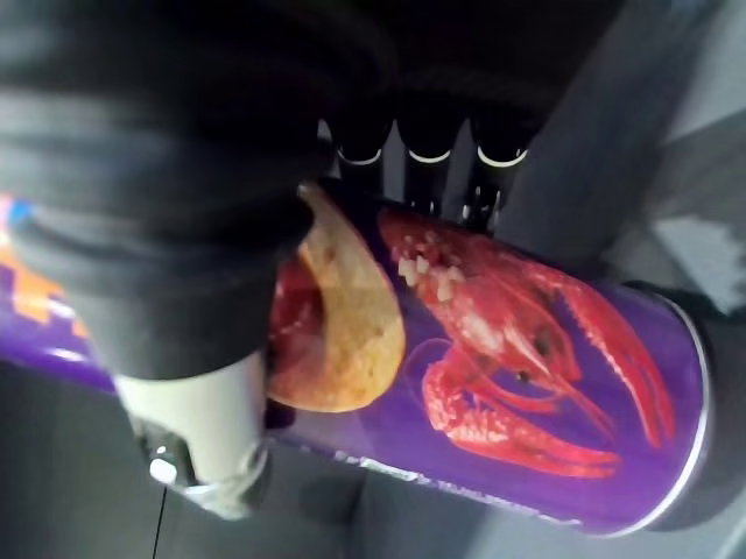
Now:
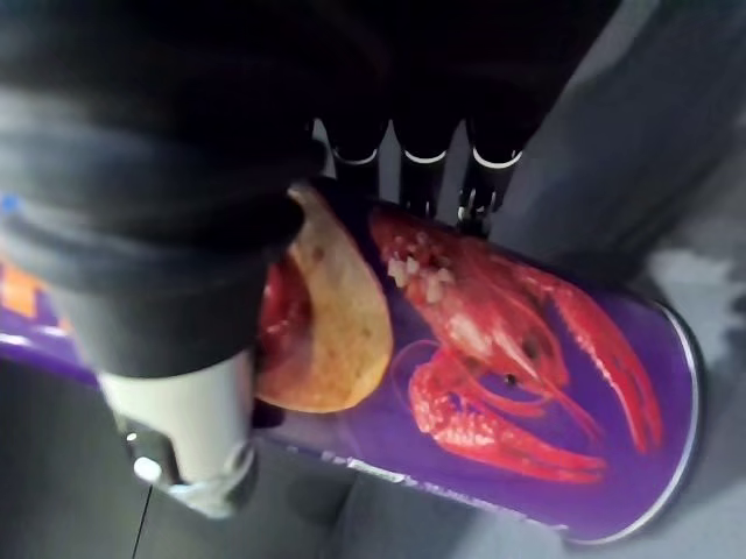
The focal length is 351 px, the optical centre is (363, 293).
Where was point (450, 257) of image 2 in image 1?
[459, 256]
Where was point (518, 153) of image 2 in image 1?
on the gripper
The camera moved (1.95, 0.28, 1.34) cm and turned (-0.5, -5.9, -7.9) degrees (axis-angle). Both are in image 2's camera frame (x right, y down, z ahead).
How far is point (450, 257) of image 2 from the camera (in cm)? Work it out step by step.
In image 1: (459, 256)
Lens distortion: small
Without the rotation = (459, 256) rotated by (0.5, 5.9, 7.9) degrees = (504, 268)
Shift in x = 504 - 450 = 54 px
Pixels from centre = 504 - 363 = 141 px
Depth = (focal length · move right - pixels from centre · move ahead) / shift = (351 · 1.95 - 141 · 1.34) / 54 = (684.45 - 188.94) / 54 = 495.51 / 54 = 9.2 cm
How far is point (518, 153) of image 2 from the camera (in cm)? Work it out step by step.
In image 1: it moves with the camera, so can't triangulate
Depth ≈ 10.2 cm
